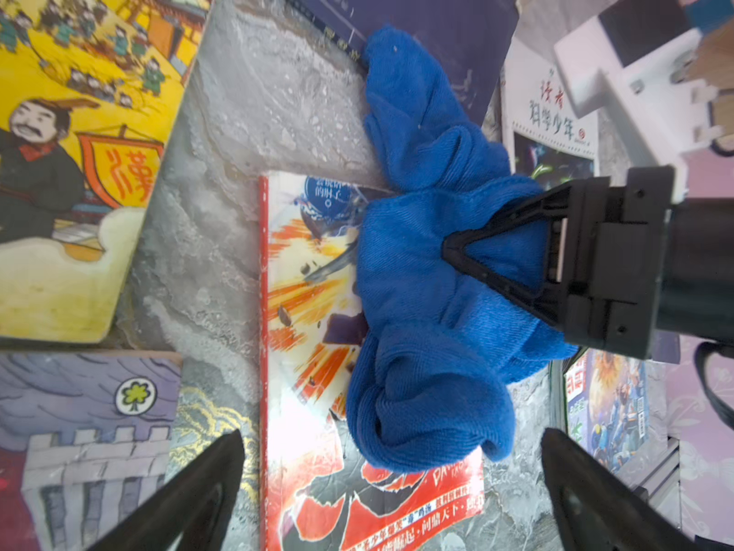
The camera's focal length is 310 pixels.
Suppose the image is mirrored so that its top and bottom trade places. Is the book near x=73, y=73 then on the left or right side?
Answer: left
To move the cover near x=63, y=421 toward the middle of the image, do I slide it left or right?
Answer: right
